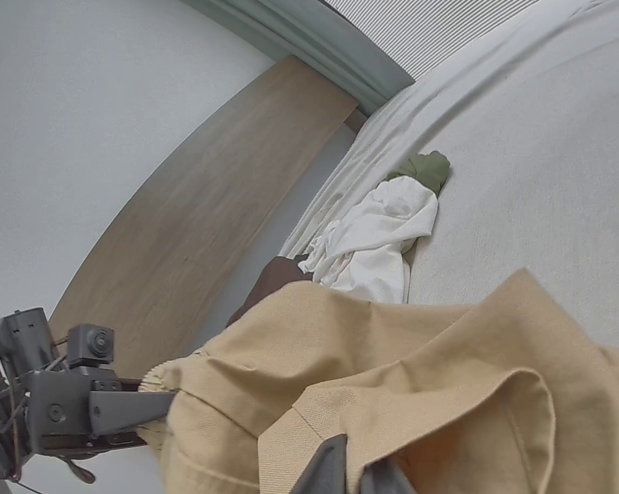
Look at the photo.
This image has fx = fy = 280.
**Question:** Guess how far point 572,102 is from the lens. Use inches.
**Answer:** 7.7 inches.

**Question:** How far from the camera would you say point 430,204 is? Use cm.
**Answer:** That's 29.4 centimetres.

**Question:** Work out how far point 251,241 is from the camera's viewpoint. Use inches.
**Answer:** Point 251,241 sits about 35.5 inches away.

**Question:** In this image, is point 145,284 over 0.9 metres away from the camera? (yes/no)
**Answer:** no

